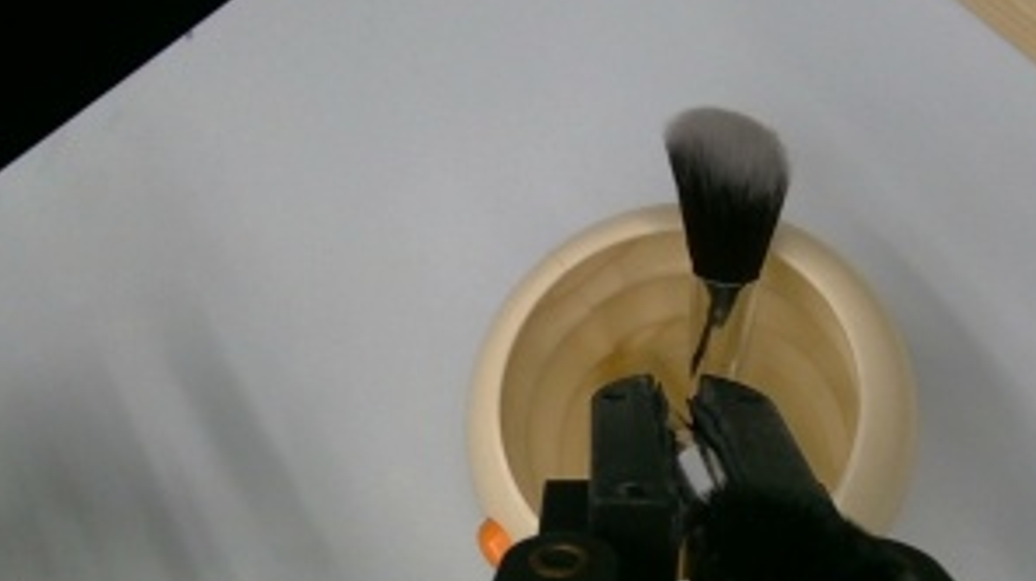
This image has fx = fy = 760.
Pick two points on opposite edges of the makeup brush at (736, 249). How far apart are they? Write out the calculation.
True size ≈ 4.9 cm
Opposite edges: (721, 110), (745, 329)
Size in pixels = √((745 − 721)² + (329 − 110)²) = 220 px
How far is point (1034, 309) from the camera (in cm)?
24.7
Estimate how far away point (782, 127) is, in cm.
28.5
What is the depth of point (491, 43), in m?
0.32
